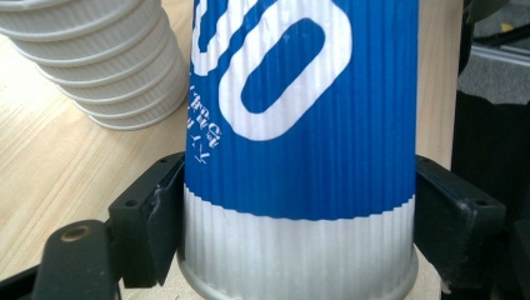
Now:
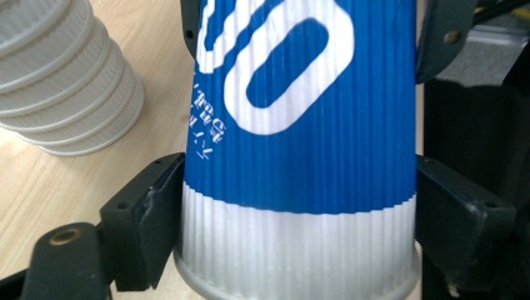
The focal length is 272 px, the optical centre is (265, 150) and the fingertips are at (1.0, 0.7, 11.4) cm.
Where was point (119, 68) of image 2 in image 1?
[173, 54]
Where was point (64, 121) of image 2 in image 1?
[120, 97]
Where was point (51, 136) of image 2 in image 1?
[107, 109]
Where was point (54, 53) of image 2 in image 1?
[122, 37]
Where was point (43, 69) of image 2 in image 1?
[111, 50]
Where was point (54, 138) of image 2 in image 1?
[108, 111]
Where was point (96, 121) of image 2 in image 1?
[149, 100]
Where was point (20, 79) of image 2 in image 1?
[91, 56]
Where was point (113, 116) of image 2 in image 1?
[163, 97]
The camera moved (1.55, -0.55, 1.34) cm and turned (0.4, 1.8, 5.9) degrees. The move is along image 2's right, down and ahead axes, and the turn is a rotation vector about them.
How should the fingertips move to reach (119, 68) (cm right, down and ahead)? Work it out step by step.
Same point in image 1: (173, 54)
Lens distortion: small
With the camera's turn undone = (173, 54) rotated by (-0.4, -1.8, -5.9) degrees = (154, 66)
Shift in x = 154 - 119 = 35 px
Pixels from centre = 154 - 265 = -111 px
Depth = (focal length * move right - pixels from centre * move ahead) / shift = (272 * 1.55 - (-111) * 1.34) / 35 = (421.6 - (-148.74)) / 35 = 570.34 / 35 = 16.3 cm
Right of the camera = (x - centre x) * depth / focal length = (119 - 265) * 16.3 / 272 = -8.7 cm
Down from the camera = (y - centre y) * depth / focal length = (68 - 150) * 16.3 / 272 = -4.9 cm
Offset = (right, down, depth) - fingertips = (-8.7, -4.9, 16.3) - (1.0, 0.7, 11.4) = (-9.7, -5.6, 4.9) cm
Between the fingers? no
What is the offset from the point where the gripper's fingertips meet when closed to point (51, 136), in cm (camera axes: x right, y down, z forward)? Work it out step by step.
Same point in image 1: (107, 109)
Lens distortion: small
With the camera's turn undone = (107, 109) rotated by (-0.4, -1.8, -5.9) degrees = (92, 127)
Shift in x = 92 - 51 = 41 px
Pixels from centre = 92 - 265 = -173 px
Depth = (focal length * move right - pixels from centre * move ahead) / shift = (272 * 1.55 - (-173) * 1.34) / 41 = (421.6 - (-231.82)) / 41 = 653.42 / 41 = 15.9 cm
Right of the camera = (x - centre x) * depth / focal length = (51 - 265) * 15.9 / 272 = -12.5 cm
Down from the camera = (y - centre y) * depth / focal length = (136 - 150) * 15.9 / 272 = -0.8 cm
Offset = (right, down, depth) - fingertips = (-12.5, -0.8, 15.9) - (1.0, 0.7, 11.4) = (-13.5, -1.5, 4.5) cm
Between the fingers? no
